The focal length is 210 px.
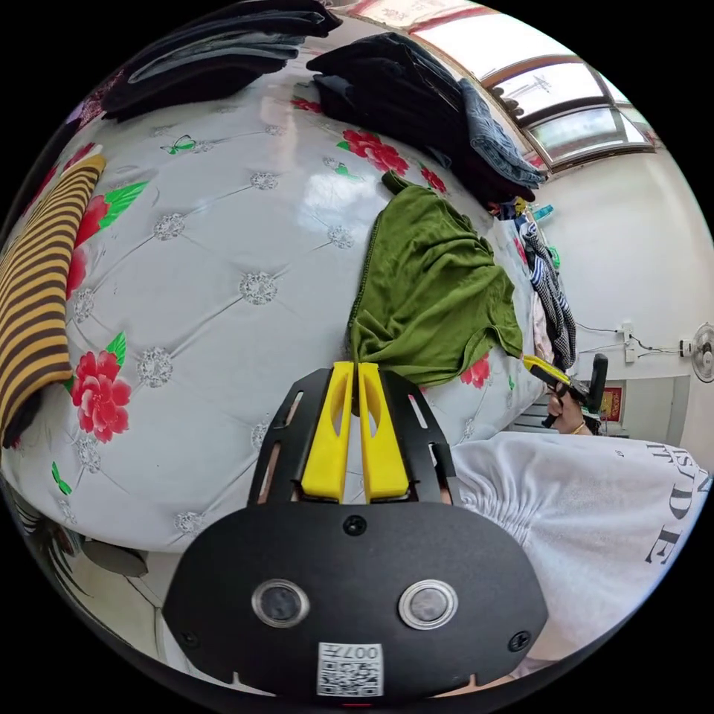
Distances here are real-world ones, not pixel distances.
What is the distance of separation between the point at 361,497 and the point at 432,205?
48.4cm

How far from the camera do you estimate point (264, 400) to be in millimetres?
185

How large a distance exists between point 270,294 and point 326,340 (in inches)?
3.05

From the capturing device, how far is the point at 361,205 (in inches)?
10.43

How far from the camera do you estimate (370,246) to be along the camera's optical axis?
10.32 inches

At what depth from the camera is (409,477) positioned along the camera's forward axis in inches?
2.55

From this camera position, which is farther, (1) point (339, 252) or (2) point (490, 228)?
(2) point (490, 228)

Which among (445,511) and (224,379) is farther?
(224,379)

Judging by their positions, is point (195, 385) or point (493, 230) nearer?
point (195, 385)

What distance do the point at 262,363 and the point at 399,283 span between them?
0.213m

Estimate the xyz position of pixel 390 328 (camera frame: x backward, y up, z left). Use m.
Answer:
(-0.269, 0.046, -0.040)

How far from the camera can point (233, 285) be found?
0.581ft

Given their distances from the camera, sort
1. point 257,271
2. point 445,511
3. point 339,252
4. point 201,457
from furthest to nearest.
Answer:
point 339,252
point 257,271
point 201,457
point 445,511

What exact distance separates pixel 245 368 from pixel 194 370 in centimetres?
4.9

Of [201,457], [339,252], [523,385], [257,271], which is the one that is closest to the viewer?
[201,457]

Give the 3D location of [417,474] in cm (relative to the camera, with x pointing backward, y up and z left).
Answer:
(-6.5, -3.8, -2.0)

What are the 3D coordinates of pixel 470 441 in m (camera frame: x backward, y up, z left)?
(-0.341, -0.144, -0.204)

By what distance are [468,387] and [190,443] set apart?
1.350 feet

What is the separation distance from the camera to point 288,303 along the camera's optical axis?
20.5 cm

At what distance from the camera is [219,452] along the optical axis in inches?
6.18

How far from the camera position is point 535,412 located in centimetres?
159.5

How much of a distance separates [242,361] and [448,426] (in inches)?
11.97

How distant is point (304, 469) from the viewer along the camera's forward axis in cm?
6.6
